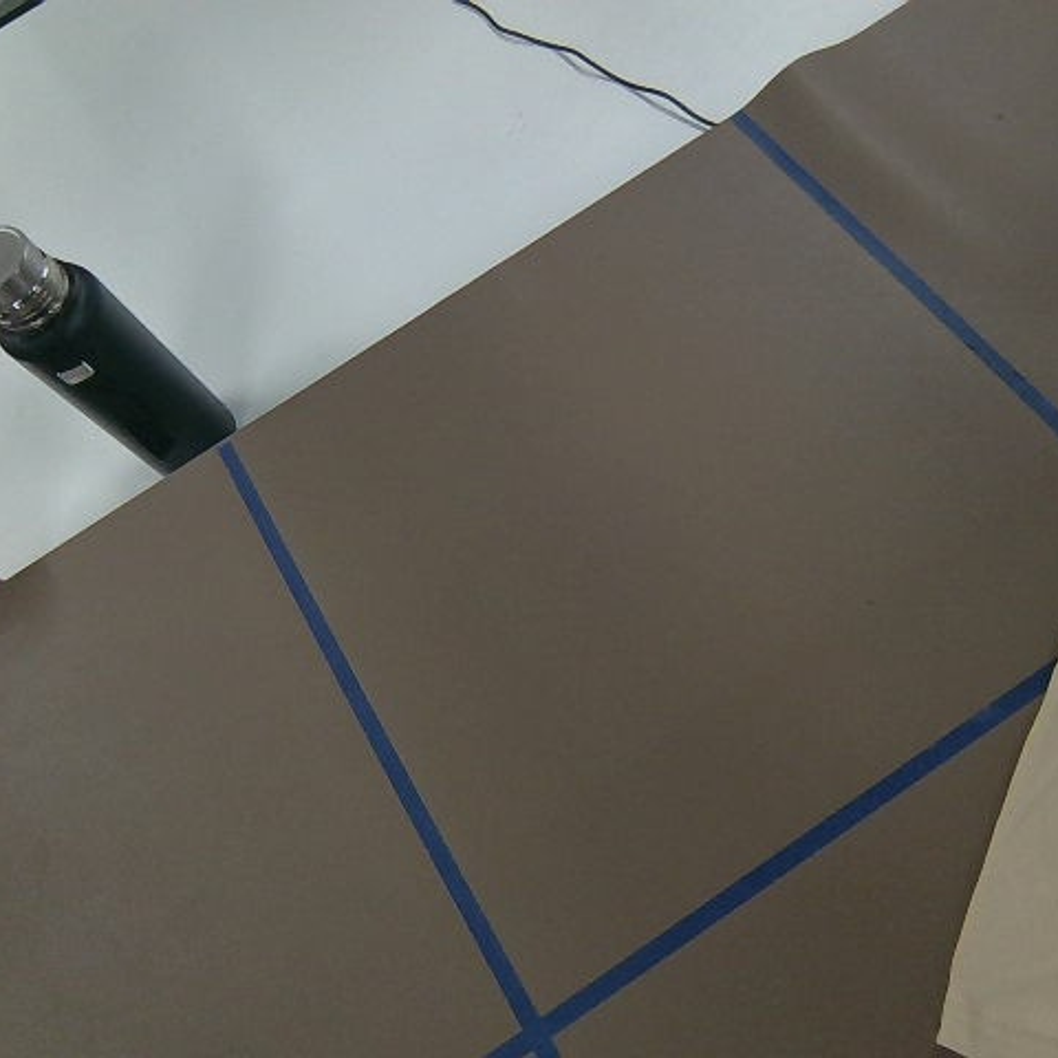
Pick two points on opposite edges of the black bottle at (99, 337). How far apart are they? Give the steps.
Physical span ≈ 6.7 cm
Endpoints: (52, 386), (126, 310)
Apparent span = √((126 − 52)² + (386 − 310)²) = 106 px
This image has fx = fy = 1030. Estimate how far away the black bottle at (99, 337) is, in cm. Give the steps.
Distance from the camera = focal length × physical span / apparent span = 1030 × 6.7 / 106 = 65.1 cm
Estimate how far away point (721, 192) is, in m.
0.659
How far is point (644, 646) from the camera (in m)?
0.552
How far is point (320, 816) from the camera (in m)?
0.550
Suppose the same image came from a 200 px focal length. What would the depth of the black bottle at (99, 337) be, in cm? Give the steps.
Distance from the camera = focal length × physical span / apparent span = 200 × 6.7 / 106 = 12.6 cm
